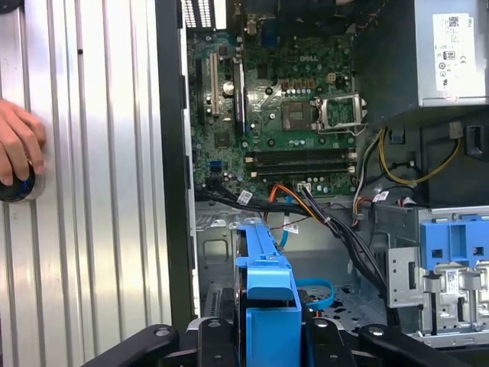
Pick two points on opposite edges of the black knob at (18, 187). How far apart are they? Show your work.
Actual size ~ 2.9 cm
Edge pixels: (13, 179), (24, 197)
Apparent size = sqrt((24 - 13)**2 + (197 - 179)**2) = 21 px
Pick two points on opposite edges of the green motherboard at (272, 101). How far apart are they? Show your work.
Actual size ~ 20.2 cm
Edge pixels: (272, 47), (272, 184)
Apparent size = 184 - 47 = 137 px
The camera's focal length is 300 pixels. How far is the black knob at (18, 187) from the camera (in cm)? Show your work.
Depth = focal length * actual size / apparent size = 300 * 2.9 / 21 = 41.4 cm
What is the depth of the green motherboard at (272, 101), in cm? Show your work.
Depth = focal length * actual size / apparent size = 300 * 20.2 / 137 = 44.2 cm
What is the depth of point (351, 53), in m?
0.447
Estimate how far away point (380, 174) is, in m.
0.462
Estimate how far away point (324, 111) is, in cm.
43.8
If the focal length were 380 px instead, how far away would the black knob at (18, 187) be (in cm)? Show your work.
Depth = focal length * actual size / apparent size = 380 * 2.9 / 21 = 52.5 cm
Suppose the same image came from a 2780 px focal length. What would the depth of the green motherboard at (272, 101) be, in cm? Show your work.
Depth = focal length * actual size / apparent size = 2780 * 20.2 / 137 = 409.9 cm
